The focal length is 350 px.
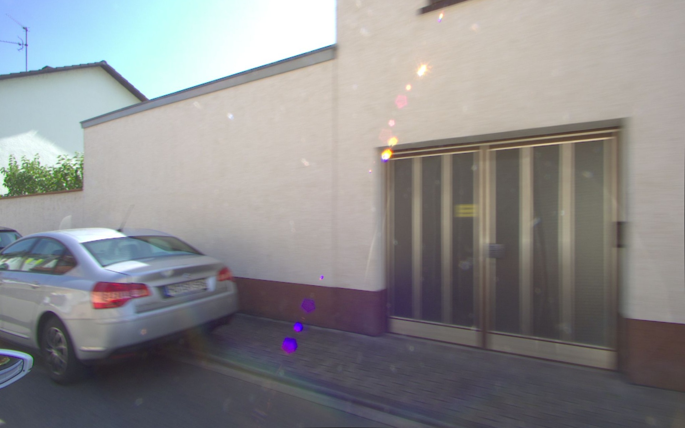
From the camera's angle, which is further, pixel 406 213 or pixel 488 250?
pixel 406 213

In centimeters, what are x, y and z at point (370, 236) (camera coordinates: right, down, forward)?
(38, 21, 473)

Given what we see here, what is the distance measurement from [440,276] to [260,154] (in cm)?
337

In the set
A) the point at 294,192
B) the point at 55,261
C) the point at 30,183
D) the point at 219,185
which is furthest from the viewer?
the point at 30,183

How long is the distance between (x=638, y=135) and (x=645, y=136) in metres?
0.06

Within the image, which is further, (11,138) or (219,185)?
(11,138)

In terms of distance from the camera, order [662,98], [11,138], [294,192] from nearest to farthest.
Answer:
[662,98] → [294,192] → [11,138]

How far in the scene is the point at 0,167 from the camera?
45.0 ft

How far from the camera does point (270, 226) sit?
18.4ft

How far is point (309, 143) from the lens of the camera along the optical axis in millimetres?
5245

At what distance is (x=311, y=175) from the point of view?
5.23 meters

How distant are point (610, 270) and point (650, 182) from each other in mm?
916

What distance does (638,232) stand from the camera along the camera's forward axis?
3309mm

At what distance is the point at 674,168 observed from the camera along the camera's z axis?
320 cm

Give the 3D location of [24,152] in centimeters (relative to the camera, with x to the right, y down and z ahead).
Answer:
(-1306, -268, 1436)

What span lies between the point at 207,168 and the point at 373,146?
3.33m

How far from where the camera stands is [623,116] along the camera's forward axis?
339cm

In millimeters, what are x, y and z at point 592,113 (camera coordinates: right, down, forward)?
(2508, -1031, 3524)

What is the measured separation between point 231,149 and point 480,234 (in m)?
4.25

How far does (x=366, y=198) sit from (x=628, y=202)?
2.82 metres

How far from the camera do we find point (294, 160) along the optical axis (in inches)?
212

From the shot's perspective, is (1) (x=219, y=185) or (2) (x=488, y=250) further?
(1) (x=219, y=185)

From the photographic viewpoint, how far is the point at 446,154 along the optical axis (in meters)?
4.45
